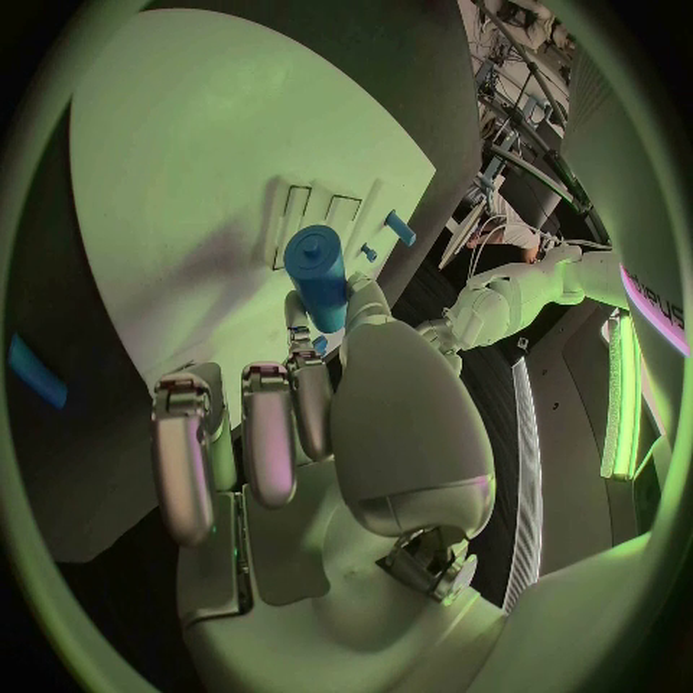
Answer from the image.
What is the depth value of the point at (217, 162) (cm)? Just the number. 6.9
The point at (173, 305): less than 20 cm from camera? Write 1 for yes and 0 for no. 1
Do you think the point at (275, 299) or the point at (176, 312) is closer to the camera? point at (176, 312)
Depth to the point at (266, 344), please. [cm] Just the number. 22.5
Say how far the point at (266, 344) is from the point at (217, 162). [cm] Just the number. 17.4
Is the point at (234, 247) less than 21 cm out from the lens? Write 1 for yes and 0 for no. 1
